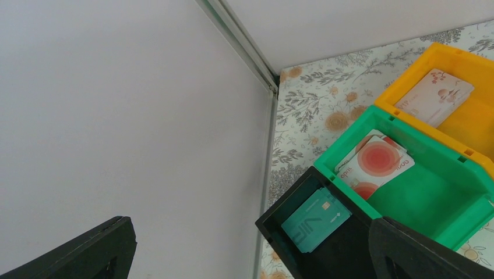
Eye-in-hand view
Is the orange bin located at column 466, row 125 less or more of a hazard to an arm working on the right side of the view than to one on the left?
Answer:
more
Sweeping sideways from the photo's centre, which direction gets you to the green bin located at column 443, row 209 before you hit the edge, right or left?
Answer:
right
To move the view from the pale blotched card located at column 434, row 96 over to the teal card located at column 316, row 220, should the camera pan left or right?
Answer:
left
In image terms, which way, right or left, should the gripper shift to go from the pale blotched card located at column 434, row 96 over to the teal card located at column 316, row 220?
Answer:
left
